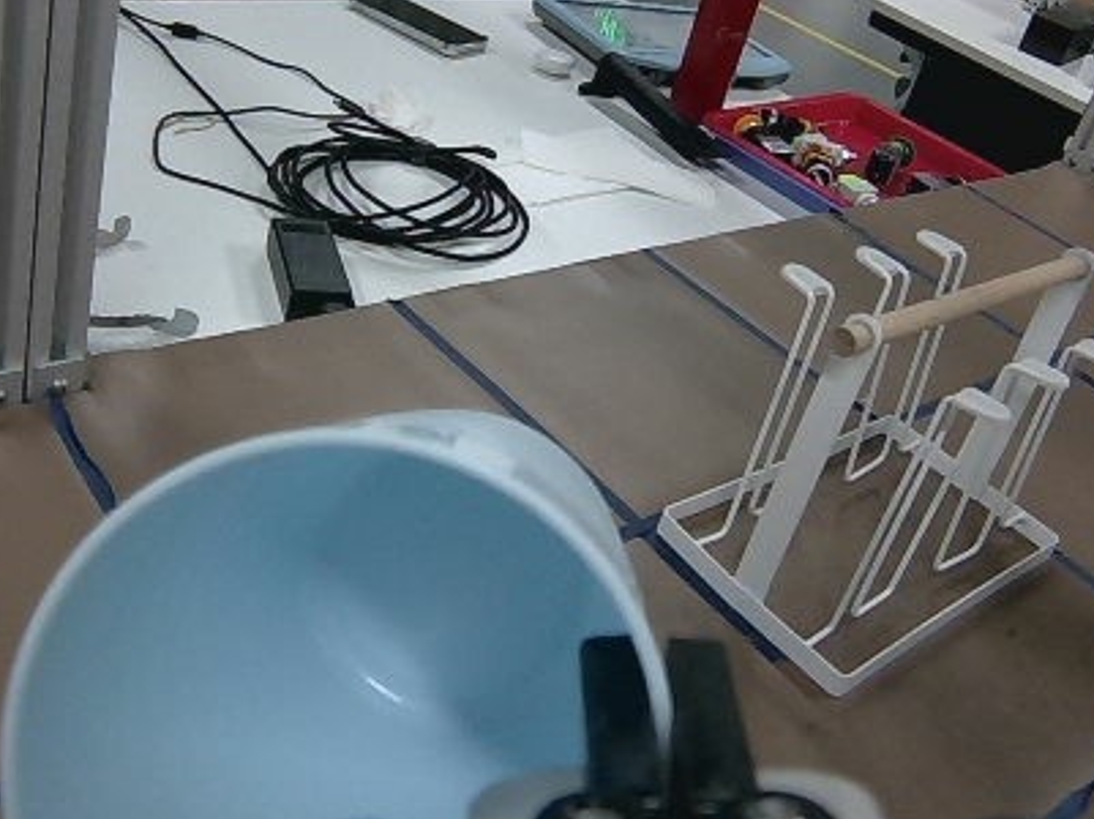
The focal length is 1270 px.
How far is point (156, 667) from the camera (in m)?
0.18
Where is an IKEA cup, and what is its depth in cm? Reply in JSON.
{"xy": [323, 631], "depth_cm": 20.7}
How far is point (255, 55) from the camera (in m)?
1.31
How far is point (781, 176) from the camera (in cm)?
133.4
